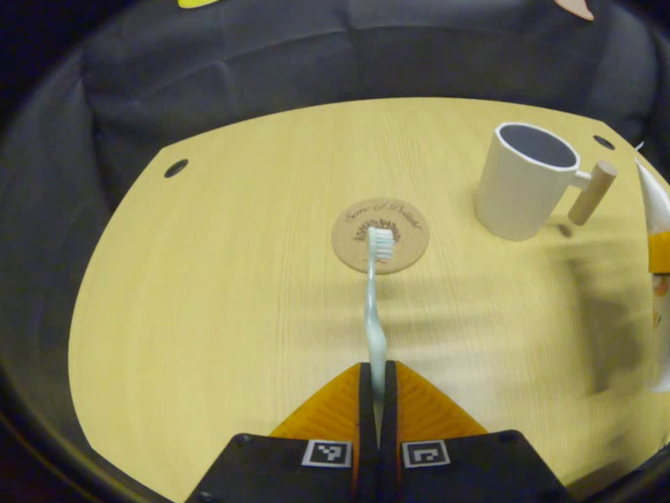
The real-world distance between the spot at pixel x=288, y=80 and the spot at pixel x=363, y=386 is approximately 706 millimetres.
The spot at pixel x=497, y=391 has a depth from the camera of 145 millimetres.
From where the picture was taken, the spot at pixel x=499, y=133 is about 179 millimetres away.
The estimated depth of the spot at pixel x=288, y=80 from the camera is 526 millimetres.
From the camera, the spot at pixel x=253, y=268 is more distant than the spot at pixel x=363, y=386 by 143 millimetres.
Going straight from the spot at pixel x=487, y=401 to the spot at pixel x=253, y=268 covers 245 millimetres.
